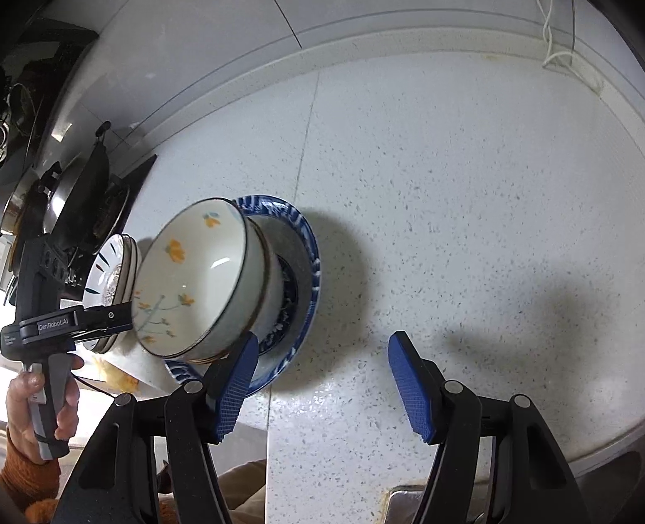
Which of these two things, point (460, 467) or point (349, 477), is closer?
point (460, 467)

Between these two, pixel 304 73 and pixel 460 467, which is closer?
pixel 460 467

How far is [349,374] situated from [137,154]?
0.77 m

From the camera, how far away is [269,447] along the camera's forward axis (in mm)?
155

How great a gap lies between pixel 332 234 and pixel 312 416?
14.4cm

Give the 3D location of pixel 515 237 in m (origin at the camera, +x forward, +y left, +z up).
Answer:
(0.153, -0.147, 0.020)

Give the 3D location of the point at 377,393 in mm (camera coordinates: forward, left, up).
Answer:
(149, -37, -86)

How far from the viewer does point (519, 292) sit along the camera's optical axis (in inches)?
5.45

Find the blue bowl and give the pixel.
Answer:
(302, 257)

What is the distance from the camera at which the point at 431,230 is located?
182 millimetres

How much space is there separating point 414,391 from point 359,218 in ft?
0.50

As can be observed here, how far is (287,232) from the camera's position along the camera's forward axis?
0.19m

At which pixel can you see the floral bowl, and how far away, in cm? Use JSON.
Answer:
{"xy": [194, 282], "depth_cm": 18.8}

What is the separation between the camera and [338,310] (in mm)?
183

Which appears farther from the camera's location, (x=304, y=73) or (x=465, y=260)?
(x=304, y=73)

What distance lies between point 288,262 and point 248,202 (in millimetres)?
60

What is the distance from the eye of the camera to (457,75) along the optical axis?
0.25 meters

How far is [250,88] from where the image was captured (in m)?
0.41

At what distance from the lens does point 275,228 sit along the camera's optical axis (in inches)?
7.76
